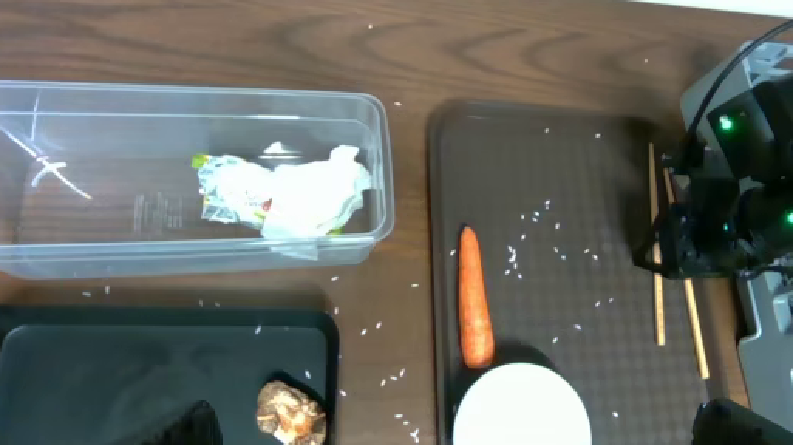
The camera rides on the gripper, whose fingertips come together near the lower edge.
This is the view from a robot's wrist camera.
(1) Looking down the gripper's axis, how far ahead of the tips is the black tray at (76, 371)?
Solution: About 24.2 centimetres
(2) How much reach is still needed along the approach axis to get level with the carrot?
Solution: About 31.7 centimetres
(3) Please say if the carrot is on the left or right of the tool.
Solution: Right
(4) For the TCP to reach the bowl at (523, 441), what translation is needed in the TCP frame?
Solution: 5.6 centimetres to the right / 27.8 centimetres down / 25.4 centimetres forward
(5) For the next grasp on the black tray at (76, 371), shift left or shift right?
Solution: Left
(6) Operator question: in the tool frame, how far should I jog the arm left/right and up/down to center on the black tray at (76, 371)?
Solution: 30.7 centimetres to the left / 19.2 centimetres down
